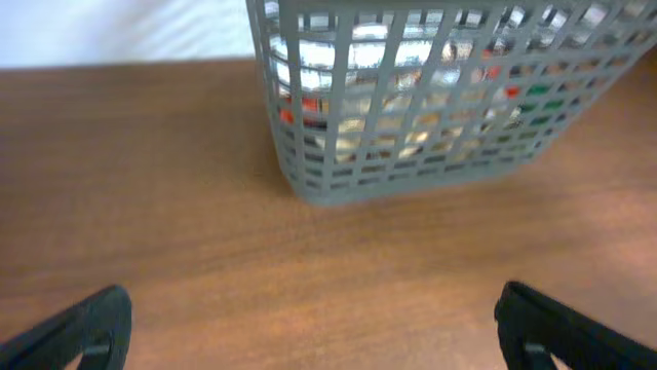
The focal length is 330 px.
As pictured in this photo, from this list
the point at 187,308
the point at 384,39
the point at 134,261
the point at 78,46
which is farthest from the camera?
the point at 78,46

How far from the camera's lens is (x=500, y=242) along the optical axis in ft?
1.300

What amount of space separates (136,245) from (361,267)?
9.56 inches

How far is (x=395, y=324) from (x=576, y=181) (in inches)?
13.95

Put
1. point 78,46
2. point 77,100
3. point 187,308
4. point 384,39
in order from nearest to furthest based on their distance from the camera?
point 384,39 → point 187,308 → point 77,100 → point 78,46

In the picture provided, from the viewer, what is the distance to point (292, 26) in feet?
0.682

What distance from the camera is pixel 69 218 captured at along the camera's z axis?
36.8 centimetres

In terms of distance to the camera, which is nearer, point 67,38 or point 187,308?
point 187,308

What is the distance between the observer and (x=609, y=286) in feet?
1.217

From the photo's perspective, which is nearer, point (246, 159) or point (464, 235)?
point (464, 235)

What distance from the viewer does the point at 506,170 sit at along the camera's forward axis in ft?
1.464

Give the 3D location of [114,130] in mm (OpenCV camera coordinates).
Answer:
(-299, -77, 461)

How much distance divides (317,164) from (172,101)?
31.1 cm

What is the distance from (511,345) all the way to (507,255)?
13.29 inches

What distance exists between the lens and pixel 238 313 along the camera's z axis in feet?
1.043

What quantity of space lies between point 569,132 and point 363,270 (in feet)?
1.455

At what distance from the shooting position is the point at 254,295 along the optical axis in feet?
1.085

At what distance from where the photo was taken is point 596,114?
58.5 centimetres

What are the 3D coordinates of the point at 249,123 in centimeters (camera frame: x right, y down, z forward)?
(-11.7, -9.1, 49.1)

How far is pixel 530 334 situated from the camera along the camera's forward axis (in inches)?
3.23

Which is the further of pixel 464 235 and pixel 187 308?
pixel 464 235

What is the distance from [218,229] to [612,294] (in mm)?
444

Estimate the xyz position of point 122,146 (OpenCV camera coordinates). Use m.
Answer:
(-0.276, -0.052, 0.442)
